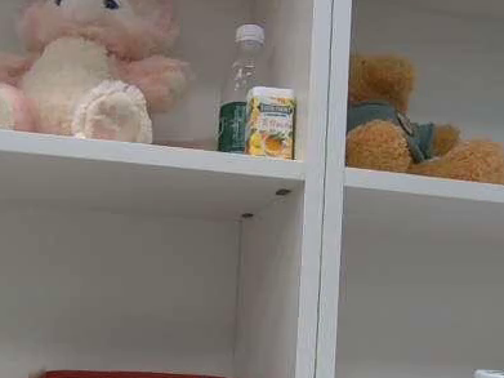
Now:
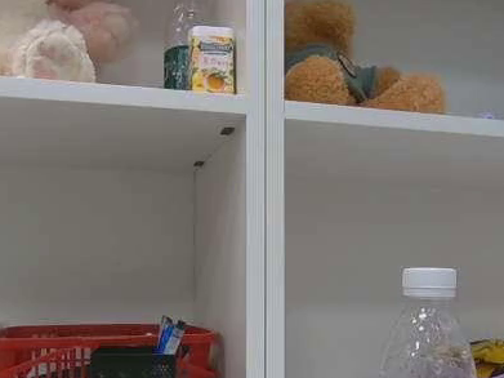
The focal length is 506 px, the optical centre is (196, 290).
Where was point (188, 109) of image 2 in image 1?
[245, 173]
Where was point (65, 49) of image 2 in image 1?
[125, 110]
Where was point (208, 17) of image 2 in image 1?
[266, 72]
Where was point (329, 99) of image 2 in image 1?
[390, 166]
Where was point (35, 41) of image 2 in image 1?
[96, 100]
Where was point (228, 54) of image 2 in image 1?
[288, 116]
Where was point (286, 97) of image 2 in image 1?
[346, 163]
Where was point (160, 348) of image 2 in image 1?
out of view
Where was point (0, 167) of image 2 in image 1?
[49, 209]
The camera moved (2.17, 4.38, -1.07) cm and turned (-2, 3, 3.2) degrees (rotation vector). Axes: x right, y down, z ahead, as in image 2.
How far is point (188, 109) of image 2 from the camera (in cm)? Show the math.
In image 1: (245, 173)
Lens distortion: small
With the camera's turn undone = (245, 173) rotated by (2, -3, -3.2) degrees = (212, 153)
Parallax in y = 153 − 109 = 44 px
Pixels from centre = 153 − 290 = -137 px
Depth = (focal length × move down − pixels from centre × move ahead) ÷ parallax = (506 × 4.38 − (-137) × (-1.07)) ÷ 44 = (2216.28 − 146.59) ÷ 44 = 2069.69 ÷ 44 = 47.0 cm
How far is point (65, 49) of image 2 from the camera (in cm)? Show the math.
In image 1: (125, 110)
Lens distortion: small
With the camera's turn undone = (125, 110) rotated by (2, -3, -3.2) degrees = (86, 93)
Parallax in y = 93 − 49 = 44 px
Pixels from centre = 93 − 290 = -197 px
Depth = (focal length × move down − pixels from centre × move ahead) ÷ parallax = (506 × 4.38 − (-197) × (-1.07)) ÷ 44 = (2216.28 − 210.79) ÷ 44 = 2005.49 ÷ 44 = 45.6 cm
